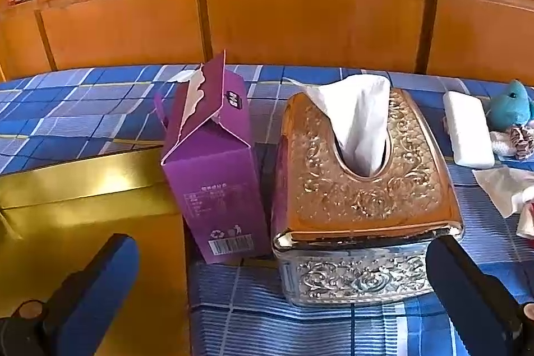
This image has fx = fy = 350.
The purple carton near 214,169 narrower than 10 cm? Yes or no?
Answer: Yes.
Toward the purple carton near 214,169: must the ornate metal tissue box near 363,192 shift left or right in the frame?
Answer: Left.
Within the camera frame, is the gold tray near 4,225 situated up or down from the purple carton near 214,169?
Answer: Down.
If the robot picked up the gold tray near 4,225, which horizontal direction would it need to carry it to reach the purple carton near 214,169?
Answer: Right.
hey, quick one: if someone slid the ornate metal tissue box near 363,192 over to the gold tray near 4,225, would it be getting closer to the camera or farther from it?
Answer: Farther.
